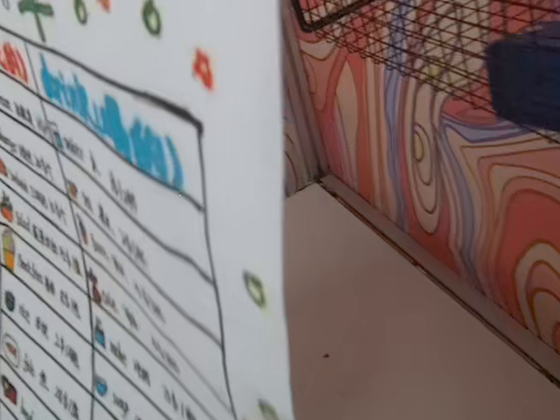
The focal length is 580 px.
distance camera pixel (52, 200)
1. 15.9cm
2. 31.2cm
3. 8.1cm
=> 1
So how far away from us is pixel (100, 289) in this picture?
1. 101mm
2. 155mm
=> 2
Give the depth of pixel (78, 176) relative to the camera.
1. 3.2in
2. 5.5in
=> 2
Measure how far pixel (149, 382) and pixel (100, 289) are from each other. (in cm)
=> 2.6cm
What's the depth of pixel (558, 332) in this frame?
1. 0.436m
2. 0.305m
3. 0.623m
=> 3
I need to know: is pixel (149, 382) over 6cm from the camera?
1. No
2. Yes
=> 2
